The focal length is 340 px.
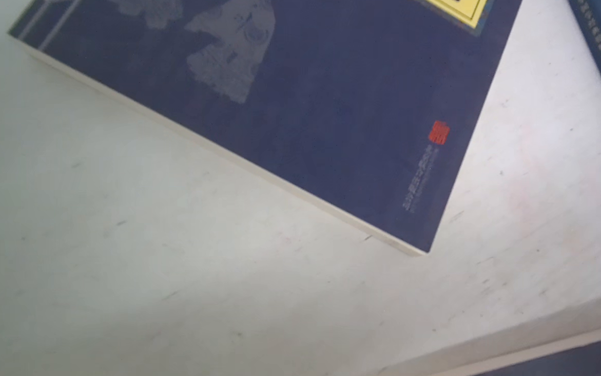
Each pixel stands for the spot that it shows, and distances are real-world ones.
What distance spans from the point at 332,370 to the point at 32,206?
0.301ft

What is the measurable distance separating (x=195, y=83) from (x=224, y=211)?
0.035 m

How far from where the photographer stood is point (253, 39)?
0.374 feet

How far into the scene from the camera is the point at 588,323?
0.102 meters

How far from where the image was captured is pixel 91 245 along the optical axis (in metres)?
0.104

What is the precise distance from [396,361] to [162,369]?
0.066 metres

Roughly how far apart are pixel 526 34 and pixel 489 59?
27 millimetres

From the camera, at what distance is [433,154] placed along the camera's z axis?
0.107 metres

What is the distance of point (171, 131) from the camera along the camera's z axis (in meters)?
0.113

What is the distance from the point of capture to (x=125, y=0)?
0.373 feet

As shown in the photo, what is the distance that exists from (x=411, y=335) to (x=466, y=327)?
19mm

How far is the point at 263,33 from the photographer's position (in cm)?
11.5

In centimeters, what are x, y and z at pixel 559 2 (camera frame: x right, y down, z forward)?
(10.4, -6.9, 13.0)

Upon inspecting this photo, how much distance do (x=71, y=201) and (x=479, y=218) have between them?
12.3 cm

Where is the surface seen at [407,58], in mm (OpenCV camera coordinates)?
(36, -40, 115)

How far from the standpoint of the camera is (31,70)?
0.115 m

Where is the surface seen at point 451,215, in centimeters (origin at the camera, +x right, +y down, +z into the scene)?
(5.1, 0.9, 10.9)

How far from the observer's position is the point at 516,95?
120 mm
